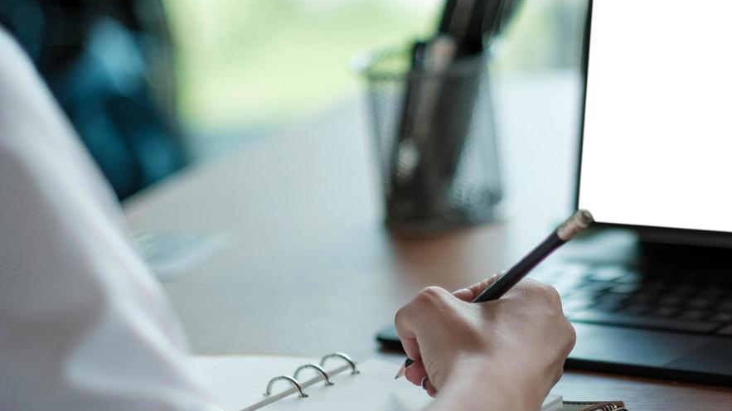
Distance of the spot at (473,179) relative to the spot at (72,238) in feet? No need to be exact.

2 ft

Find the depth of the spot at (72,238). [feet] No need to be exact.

3 ft

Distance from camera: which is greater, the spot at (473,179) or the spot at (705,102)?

The spot at (473,179)

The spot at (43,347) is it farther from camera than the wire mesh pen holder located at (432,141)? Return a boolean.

False

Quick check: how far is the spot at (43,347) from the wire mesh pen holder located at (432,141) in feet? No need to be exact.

2 ft

